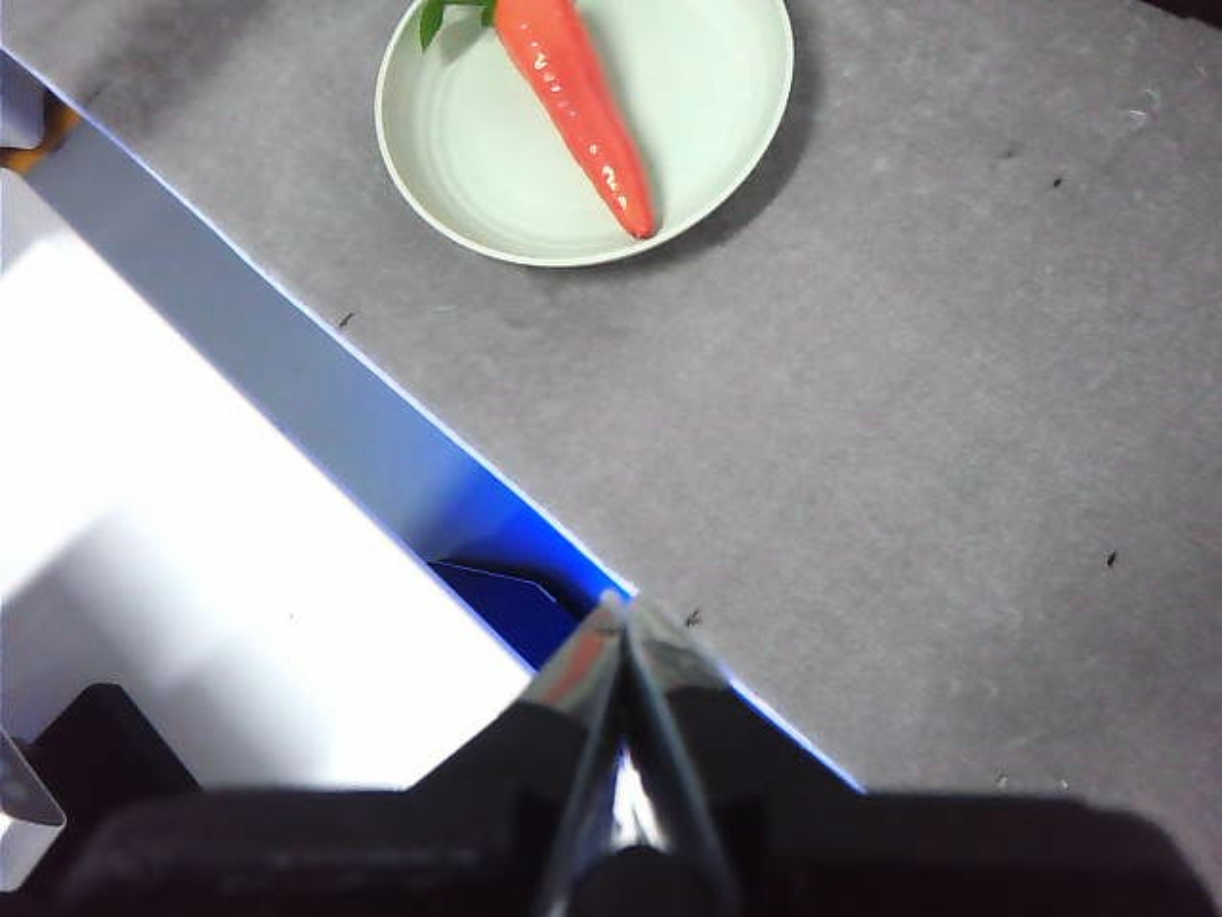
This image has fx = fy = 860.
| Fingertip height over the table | 22.1 centimeters |
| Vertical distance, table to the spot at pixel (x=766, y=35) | 1.7 centimeters |
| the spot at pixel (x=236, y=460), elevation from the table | 0.0 centimeters |
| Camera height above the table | 35.5 centimeters |
